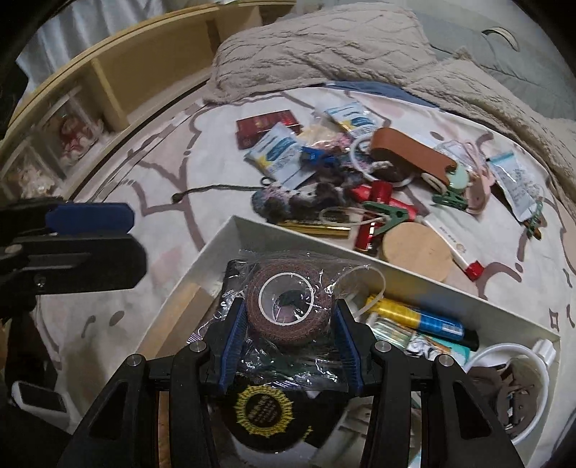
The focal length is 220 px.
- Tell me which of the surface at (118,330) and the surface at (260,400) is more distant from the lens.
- the surface at (118,330)
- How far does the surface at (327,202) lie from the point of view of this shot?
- 0.199m
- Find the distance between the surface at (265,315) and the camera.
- 0.103m
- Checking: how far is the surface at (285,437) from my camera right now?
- 0.083m
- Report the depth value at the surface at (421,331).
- 0.123m
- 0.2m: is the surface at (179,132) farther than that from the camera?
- yes
